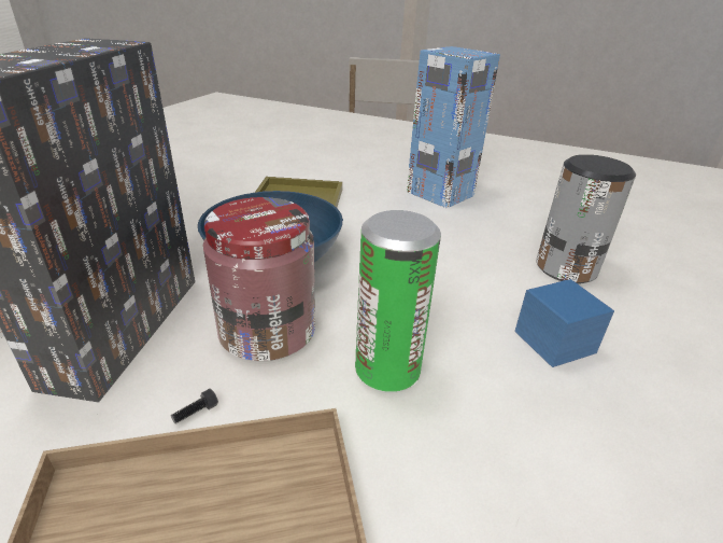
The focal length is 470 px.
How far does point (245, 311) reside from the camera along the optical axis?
0.351m

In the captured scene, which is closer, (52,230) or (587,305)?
(52,230)

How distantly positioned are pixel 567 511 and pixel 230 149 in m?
0.738

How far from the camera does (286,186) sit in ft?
2.246

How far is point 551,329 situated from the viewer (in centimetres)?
38.5

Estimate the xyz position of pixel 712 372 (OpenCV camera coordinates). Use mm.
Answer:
(296, 85, 398)

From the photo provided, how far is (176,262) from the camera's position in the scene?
434 millimetres

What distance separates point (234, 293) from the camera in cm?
34.4

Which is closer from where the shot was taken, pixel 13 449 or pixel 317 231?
pixel 13 449

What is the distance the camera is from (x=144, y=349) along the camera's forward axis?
1.286 ft

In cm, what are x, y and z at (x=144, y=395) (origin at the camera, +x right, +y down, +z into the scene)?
(-16.4, 9.3, 35.0)

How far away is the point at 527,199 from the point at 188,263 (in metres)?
0.481

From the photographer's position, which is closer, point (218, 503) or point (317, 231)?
point (218, 503)

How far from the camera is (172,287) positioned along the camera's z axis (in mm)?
431

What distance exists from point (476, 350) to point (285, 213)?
0.200 meters

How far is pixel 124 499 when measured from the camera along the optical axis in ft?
0.917

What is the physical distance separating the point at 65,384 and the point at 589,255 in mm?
479
